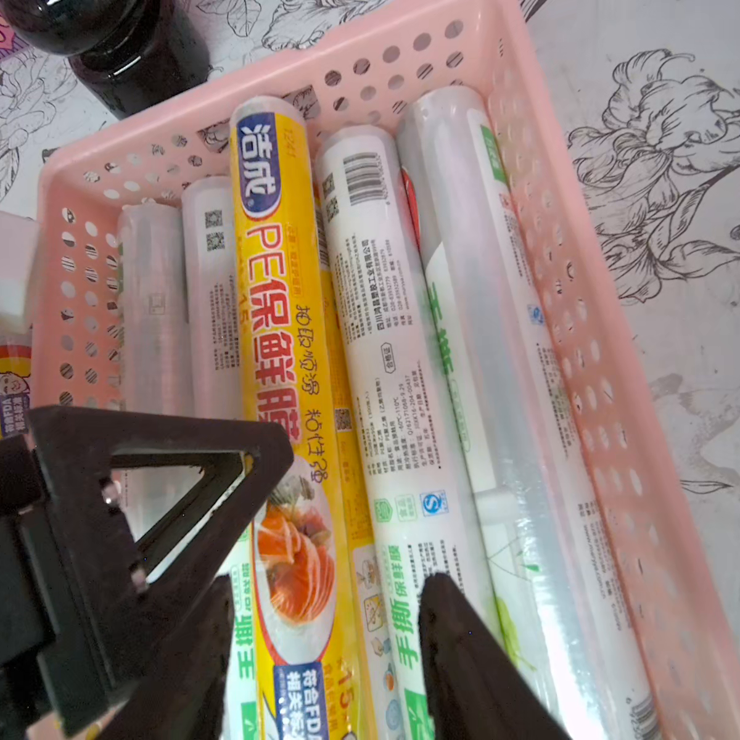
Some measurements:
How should I move — left/right, up/down — so the gripper aims at the black pot at (124, 45)?
(a) right: 140 mm, up: 141 mm
(b) right: 140 mm, down: 141 mm
(c) left: 140 mm, up: 141 mm
(d) left: 140 mm, down: 141 mm
c
how far ahead of the gripper tips is the black pot at (124, 45) along its axis
(a) 137 mm
(b) 34 mm
(c) 273 mm
(d) 68 mm
c
